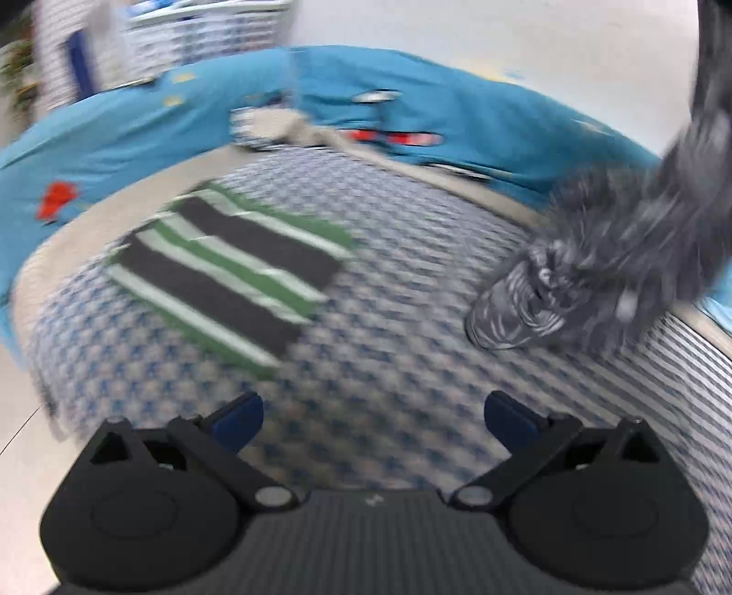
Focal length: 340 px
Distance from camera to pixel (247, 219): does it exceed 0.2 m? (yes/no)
Yes.
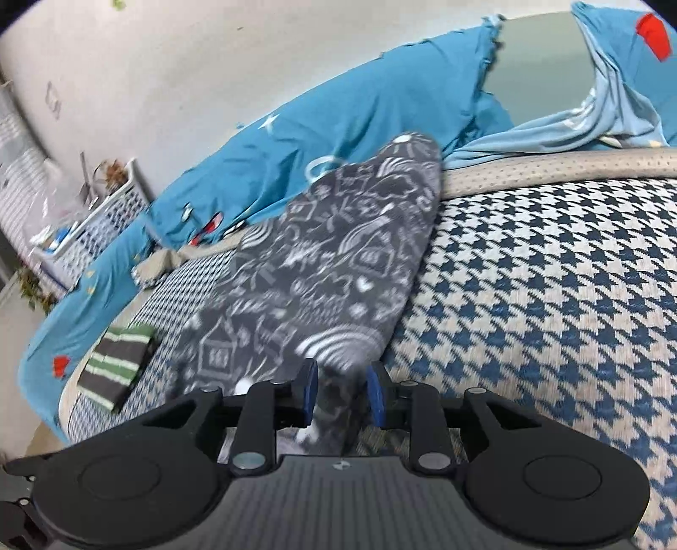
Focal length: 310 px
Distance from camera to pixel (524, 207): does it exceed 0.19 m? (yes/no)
Yes.
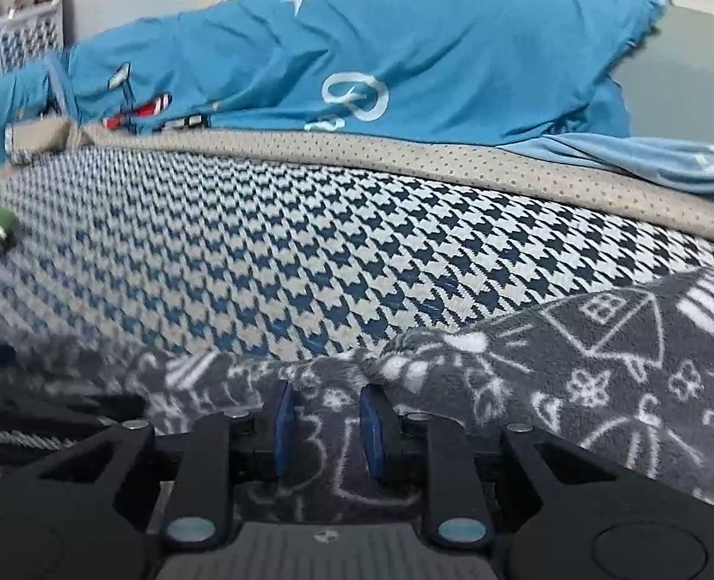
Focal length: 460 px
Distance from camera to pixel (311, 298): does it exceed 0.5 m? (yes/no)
No.
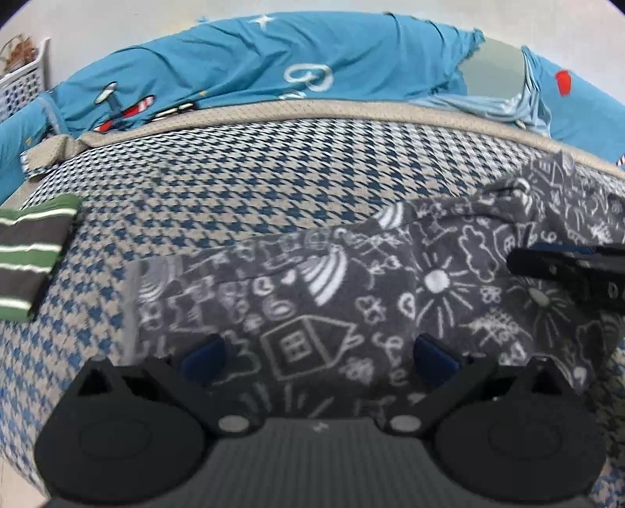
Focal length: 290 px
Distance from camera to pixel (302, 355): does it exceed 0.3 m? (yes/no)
No.
